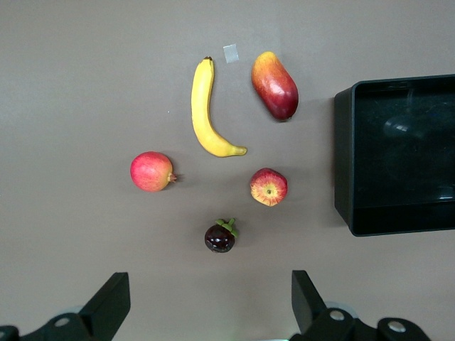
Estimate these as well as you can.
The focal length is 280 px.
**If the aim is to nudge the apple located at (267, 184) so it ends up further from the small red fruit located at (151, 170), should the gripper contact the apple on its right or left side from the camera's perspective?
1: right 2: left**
2

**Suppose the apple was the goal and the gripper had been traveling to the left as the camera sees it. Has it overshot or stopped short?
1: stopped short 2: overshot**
2

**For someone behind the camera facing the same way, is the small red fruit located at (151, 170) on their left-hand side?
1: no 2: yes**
2

